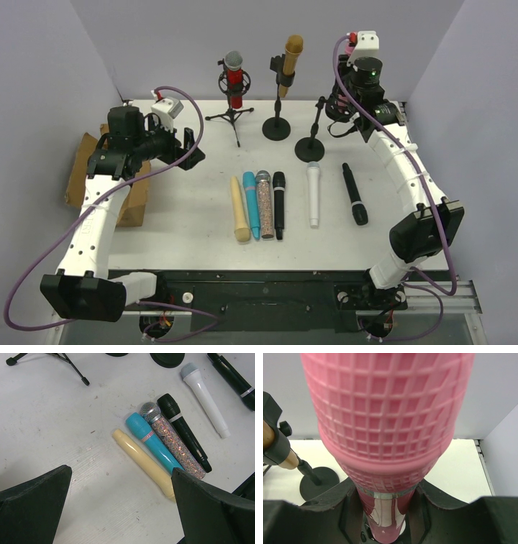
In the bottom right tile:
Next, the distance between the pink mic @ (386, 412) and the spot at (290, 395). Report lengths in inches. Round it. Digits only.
18
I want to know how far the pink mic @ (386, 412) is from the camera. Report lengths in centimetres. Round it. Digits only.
5
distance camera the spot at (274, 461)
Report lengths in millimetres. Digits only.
231
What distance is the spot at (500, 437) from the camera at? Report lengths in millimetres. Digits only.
550
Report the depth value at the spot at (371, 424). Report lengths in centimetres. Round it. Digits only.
5
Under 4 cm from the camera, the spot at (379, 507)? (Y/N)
N.
